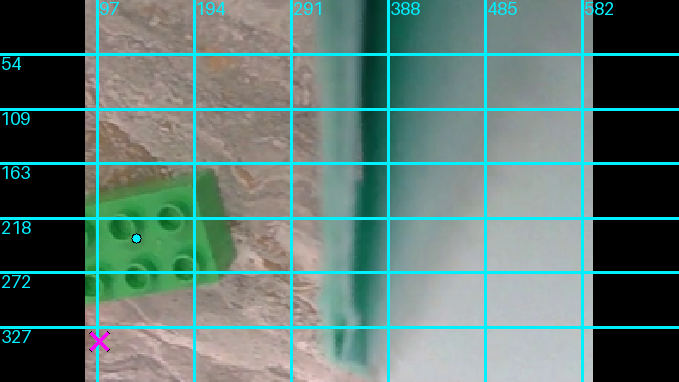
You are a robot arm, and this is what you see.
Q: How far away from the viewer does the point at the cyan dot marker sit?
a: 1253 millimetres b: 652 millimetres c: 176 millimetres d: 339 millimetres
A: c
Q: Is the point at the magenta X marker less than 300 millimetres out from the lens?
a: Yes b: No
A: a
